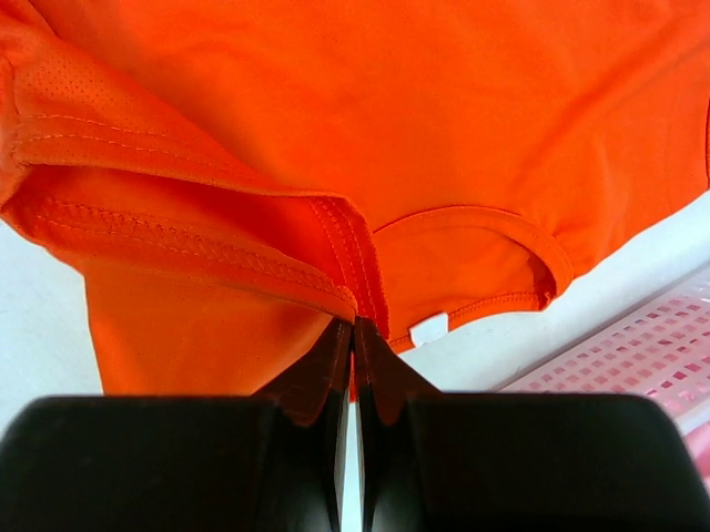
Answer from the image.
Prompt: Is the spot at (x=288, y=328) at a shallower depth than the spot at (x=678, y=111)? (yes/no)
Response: yes

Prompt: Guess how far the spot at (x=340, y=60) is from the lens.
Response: about 18.9 centimetres

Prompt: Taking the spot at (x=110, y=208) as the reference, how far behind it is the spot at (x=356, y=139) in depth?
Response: about 6.9 centimetres

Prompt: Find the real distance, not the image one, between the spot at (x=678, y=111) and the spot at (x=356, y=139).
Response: about 20.7 centimetres

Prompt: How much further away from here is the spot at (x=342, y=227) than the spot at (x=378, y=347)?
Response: about 6.4 centimetres

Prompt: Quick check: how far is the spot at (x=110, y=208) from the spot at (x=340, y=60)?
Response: about 11.3 centimetres

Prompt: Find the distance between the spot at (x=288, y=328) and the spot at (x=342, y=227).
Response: about 4.6 centimetres

